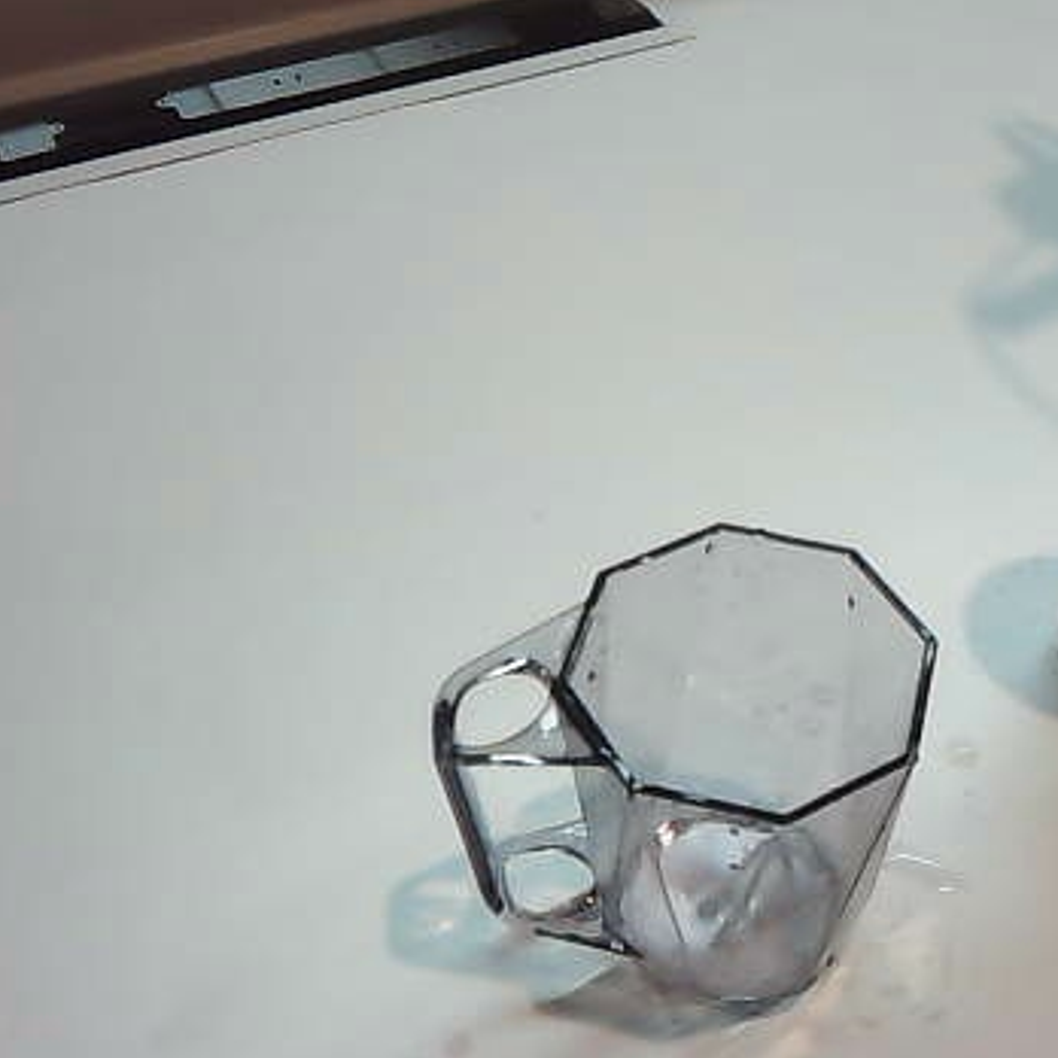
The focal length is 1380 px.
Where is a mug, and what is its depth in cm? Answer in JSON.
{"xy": [728, 703], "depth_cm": 35.0}
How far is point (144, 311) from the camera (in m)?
0.523
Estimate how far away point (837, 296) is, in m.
0.551
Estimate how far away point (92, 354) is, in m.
0.505
